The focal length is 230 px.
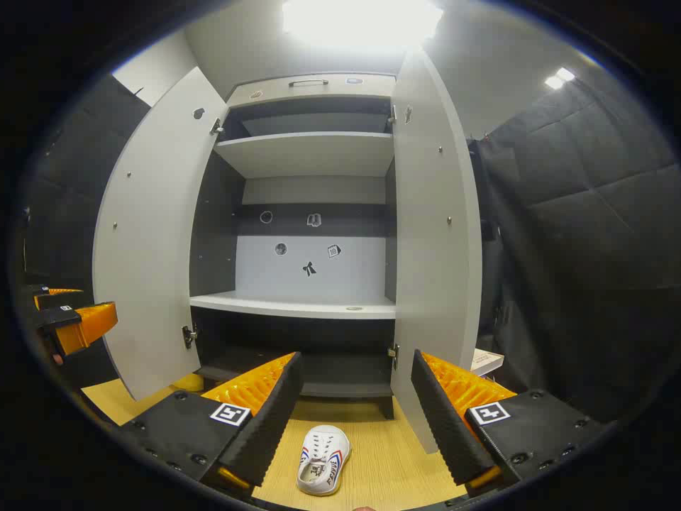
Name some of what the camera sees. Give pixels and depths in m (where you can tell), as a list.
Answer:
- wooden floor (384, 468)
- shoe cabinet (313, 213): 0.724 m

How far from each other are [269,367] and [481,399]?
0.117 m

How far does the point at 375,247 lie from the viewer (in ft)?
2.343

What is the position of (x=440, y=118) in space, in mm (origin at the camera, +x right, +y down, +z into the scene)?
(116, -191, 208)

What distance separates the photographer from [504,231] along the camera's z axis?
86.7 cm

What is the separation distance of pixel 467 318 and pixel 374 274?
0.546 metres

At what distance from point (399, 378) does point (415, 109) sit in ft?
1.720

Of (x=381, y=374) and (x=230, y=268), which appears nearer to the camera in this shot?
(x=381, y=374)

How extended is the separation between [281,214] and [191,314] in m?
0.451

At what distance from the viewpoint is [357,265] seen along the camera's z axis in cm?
71.1

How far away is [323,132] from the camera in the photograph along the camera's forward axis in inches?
19.19

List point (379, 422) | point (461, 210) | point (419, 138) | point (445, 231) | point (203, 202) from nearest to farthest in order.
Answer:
point (461, 210), point (445, 231), point (419, 138), point (379, 422), point (203, 202)

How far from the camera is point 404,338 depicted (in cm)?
33.4

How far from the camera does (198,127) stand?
0.380 meters

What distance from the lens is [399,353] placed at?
14.00 inches

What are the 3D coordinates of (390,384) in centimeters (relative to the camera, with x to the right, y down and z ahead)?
(9.7, 30.0, 38.8)

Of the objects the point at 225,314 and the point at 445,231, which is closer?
the point at 445,231

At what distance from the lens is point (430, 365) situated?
0.373ft
